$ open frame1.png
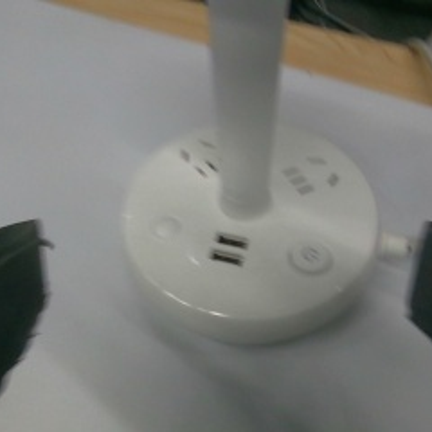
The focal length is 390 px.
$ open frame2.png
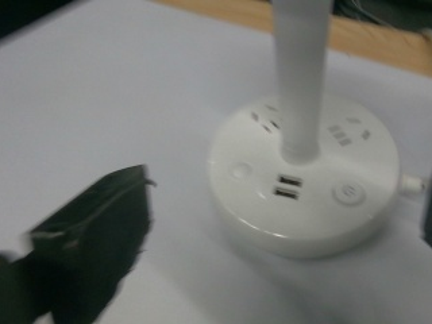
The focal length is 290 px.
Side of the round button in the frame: right.
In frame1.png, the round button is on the right.
